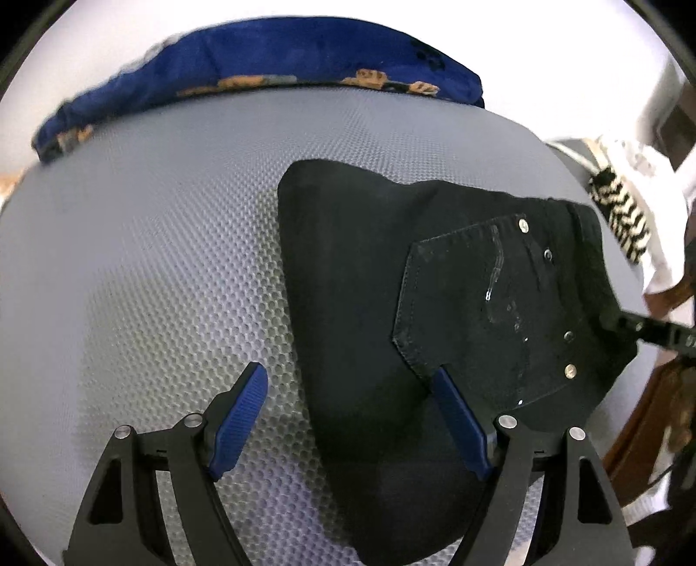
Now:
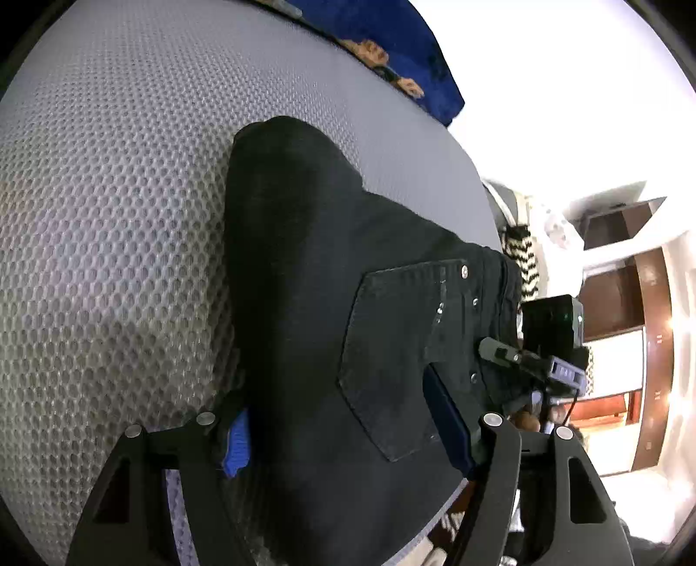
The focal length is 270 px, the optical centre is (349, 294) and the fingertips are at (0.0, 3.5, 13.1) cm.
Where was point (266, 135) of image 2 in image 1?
[289, 180]
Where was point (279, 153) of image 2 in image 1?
[297, 188]
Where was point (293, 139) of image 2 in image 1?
[303, 175]
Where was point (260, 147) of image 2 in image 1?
[287, 189]
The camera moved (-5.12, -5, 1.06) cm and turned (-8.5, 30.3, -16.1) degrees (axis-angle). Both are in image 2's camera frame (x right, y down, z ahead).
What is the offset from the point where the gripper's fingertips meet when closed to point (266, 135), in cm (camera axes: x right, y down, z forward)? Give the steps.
In image 1: (289, 180)
Lens distortion: too large to triangulate
Depth by eye: about 11.2 cm
Right of the camera: about -4.1 cm
Down from the camera: about -7.8 cm
Offset = (right, down, depth) - fingertips = (-4.1, -7.8, 11.2) - (0.0, 3.5, 13.1) = (-4.1, -11.3, -1.9) cm
Is that point where the fingertips would close? no
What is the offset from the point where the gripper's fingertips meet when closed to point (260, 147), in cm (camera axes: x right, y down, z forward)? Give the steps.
In image 1: (287, 189)
Lens distortion: too large to triangulate
Depth by eye: about 11.2 cm
Right of the camera: about -4.3 cm
Down from the camera: about -7.1 cm
Offset = (right, down, depth) - fingertips = (-4.3, -7.1, 11.2) - (0.0, 3.5, 13.1) = (-4.3, -10.6, -1.9) cm
Is that point where the fingertips would close? no
